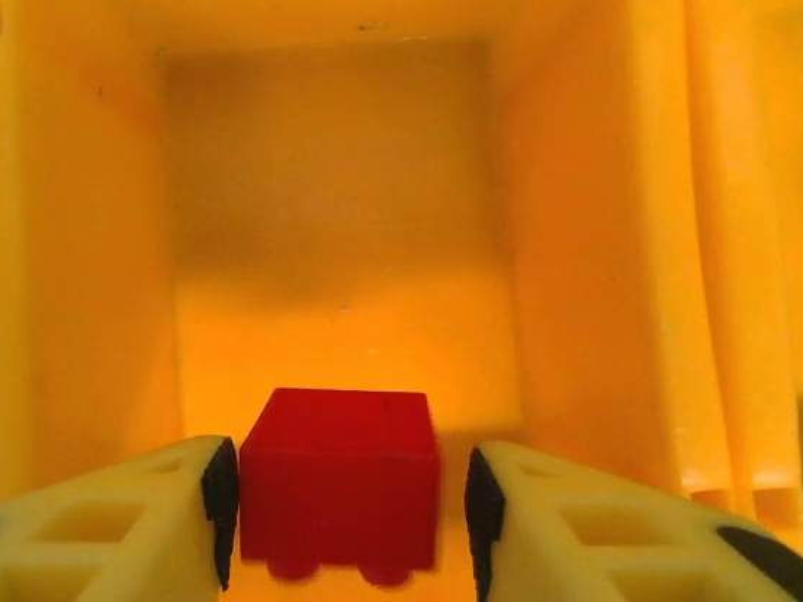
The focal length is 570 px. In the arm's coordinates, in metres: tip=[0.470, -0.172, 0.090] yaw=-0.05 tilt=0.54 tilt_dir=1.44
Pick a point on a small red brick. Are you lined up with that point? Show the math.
Small red brick: at (340, 483)
Spot straight below the gripper: (352, 467)
Offset right in the picture ≈ -0.002 m
Offset up in the picture ≈ -0.001 m
Picture right, in the arm's axes = (cos(yaw), sin(yaw)) = (cos(-0.05), sin(-0.05)) = (0.999, -0.050)
Picture up, in the arm's axes = (-sin(yaw), cos(yaw)) = (0.050, 0.999)
Move = offset right × picture right + offset up × picture up = -0.002 × (0.999, -0.050) + (-0.001) × (0.050, 0.999) = (-0.002, -0.001) m
Target = tip + move = (0.470, -0.172) + (-0.002, -0.001) = (0.468, -0.173) m
Distance to move = √((-0.002)² + (-0.001)²) = 0.002 m
Lined up (within 0.02 m)? 0.002 < 0.02, so yes
